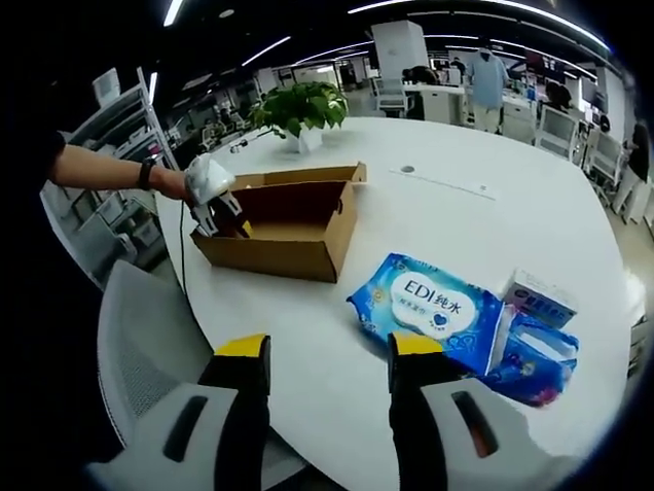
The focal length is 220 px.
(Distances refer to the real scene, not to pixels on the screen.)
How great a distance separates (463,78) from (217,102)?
614.0cm

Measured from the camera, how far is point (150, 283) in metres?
0.327

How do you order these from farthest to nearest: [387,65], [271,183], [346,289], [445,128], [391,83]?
[387,65] → [391,83] → [445,128] → [271,183] → [346,289]

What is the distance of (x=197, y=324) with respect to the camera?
1.093ft

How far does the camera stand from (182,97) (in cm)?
377.3

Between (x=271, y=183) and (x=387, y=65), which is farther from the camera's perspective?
(x=387, y=65)

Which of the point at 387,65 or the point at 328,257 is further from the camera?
the point at 387,65

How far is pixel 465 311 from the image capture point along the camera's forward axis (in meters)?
0.203

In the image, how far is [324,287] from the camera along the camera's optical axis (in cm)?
32.7

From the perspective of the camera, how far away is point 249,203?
0.486 metres

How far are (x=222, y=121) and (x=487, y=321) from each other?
21.259 ft

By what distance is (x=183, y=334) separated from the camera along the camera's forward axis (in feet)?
0.971

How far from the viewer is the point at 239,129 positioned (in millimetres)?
4935

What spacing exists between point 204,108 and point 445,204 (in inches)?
250.61

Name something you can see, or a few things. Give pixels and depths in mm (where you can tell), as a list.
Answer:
- grey mesh chair (142, 353)
- round white table (430, 219): 378 mm
- small white tissue box (540, 296)
- potted plant (301, 109): 654 mm

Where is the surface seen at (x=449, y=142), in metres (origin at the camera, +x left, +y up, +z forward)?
(-0.444, 0.370, 0.629)

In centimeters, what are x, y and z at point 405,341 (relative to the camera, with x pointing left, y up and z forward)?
(-3.7, -4.6, 9.2)

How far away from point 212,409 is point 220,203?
39.0cm
